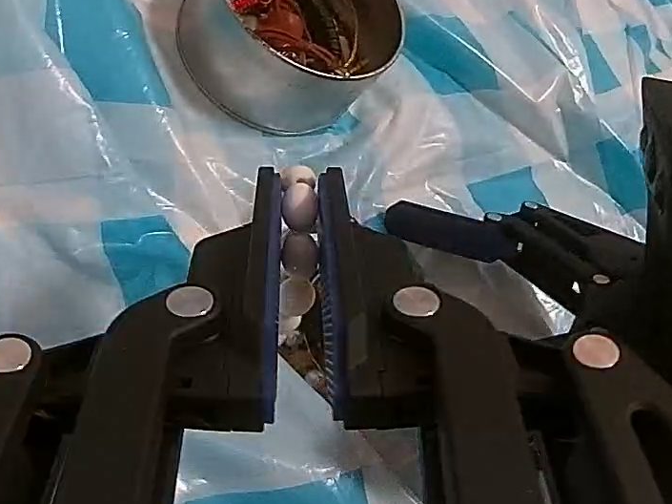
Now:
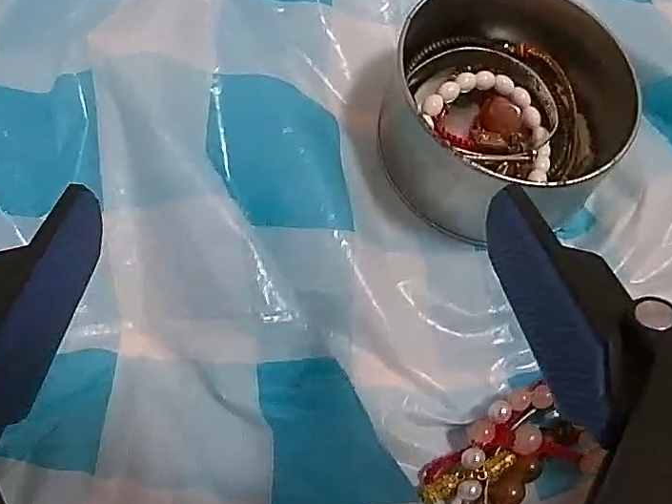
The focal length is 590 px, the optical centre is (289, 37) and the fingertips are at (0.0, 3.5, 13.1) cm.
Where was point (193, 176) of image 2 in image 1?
[39, 50]
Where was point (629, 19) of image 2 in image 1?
out of view
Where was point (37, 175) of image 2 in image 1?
out of view
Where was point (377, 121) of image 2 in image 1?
[177, 19]
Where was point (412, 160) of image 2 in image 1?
[212, 54]
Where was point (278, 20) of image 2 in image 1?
out of view
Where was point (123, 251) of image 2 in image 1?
out of view
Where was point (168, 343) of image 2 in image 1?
[9, 209]
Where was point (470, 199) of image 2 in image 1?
[265, 90]
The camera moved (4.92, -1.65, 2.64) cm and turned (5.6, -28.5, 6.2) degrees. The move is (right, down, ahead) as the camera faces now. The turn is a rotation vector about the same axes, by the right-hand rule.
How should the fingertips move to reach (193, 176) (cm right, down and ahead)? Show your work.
Match in image 1: (39, 50)
Lens distortion: too large to triangulate
Depth ~ 19.0 cm
Right of the camera ~ -3.2 cm
Down from the camera ~ 4.6 cm
From the fingertips = (right, down, depth) - fingertips = (-3.2, 4.6, 19.0) - (0.0, 3.5, 13.1) = (-3.2, 1.1, 5.9) cm
Between the fingers? no
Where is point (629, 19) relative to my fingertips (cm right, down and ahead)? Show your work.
Match in image 1: out of view, so can't triangulate
Depth ~ 25.6 cm
Right of the camera ~ 16.8 cm
Down from the camera ~ -0.9 cm
From the fingertips = (right, down, depth) - fingertips = (16.8, -0.9, 25.6) - (0.0, 3.5, 13.1) = (16.8, -4.4, 12.5) cm
Between the fingers? no
